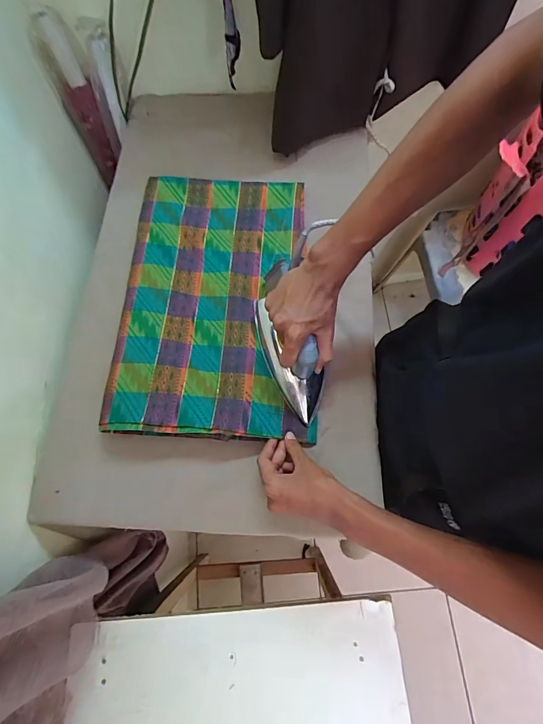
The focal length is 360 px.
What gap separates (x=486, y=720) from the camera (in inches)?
41.51

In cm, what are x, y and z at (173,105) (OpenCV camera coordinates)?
(-19.0, -49.6, 69.9)

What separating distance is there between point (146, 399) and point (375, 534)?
1.076 ft

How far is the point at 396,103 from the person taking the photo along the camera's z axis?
0.699 meters

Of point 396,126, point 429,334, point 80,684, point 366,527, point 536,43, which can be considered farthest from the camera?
point 396,126

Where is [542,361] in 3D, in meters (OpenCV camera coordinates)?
(0.171, 0.000, 0.227)

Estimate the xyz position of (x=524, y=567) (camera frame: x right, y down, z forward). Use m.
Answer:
(0.223, 0.182, 0.319)

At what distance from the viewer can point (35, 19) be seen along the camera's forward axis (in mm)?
549

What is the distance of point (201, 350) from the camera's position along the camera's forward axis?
531 mm

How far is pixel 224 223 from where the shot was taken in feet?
1.999

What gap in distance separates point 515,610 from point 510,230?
800mm

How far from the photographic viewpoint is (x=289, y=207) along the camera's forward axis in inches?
24.00

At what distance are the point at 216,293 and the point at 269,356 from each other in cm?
13.1

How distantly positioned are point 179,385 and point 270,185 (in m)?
0.375

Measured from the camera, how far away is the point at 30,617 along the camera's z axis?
1.222 feet

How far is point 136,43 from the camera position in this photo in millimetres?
601

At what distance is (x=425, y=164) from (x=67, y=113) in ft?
2.225

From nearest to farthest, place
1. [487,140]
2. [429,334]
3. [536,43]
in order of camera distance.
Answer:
1. [536,43]
2. [487,140]
3. [429,334]

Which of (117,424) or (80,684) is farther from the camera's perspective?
(80,684)

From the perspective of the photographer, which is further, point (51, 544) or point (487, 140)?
point (51, 544)

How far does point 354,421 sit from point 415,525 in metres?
0.169

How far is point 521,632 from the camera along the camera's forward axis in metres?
0.307
